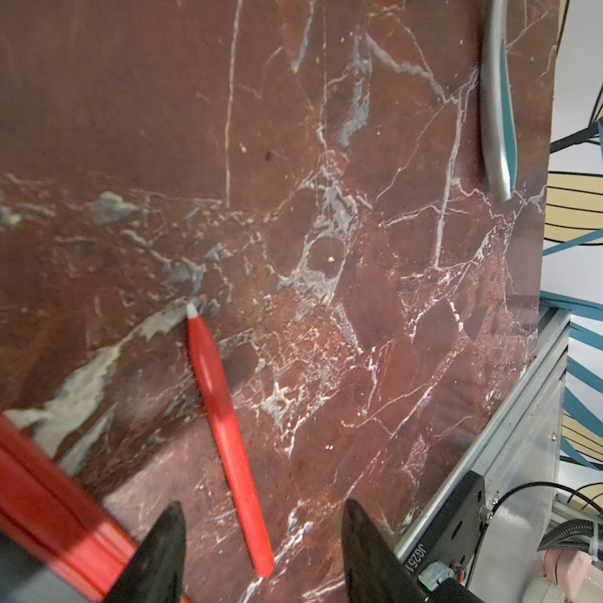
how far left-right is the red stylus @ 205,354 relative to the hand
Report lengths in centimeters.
Around 1.8 cm left.
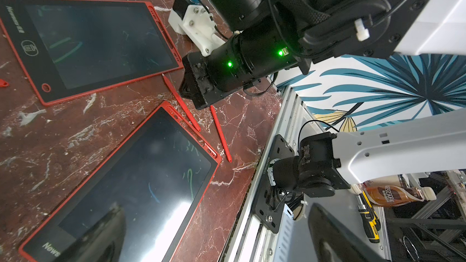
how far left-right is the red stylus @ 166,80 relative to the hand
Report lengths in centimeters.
Around 9.0 cm left.
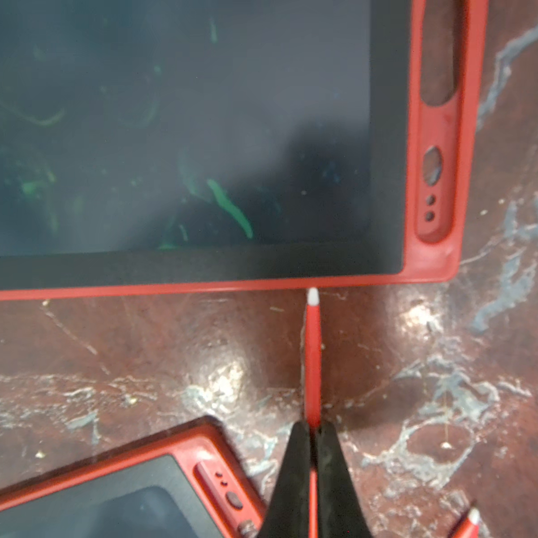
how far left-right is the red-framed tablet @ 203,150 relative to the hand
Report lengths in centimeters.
Around 2.8 cm left.
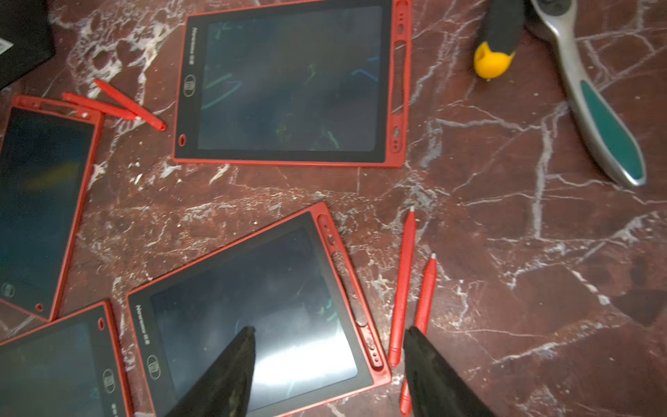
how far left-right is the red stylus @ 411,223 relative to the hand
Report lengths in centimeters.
Around 6.5 cm right.
